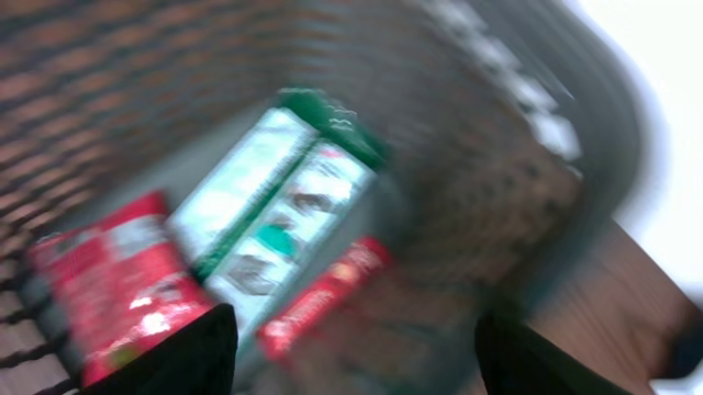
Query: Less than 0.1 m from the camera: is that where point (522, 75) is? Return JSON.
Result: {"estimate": false}
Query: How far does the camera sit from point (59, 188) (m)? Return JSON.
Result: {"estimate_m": 0.304}
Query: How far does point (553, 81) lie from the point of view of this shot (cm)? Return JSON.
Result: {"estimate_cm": 22.0}
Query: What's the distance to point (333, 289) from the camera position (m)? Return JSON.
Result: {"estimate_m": 0.368}
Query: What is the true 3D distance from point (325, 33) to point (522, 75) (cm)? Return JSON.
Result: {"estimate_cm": 20.0}
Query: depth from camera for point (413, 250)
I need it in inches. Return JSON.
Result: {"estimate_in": 14.3}
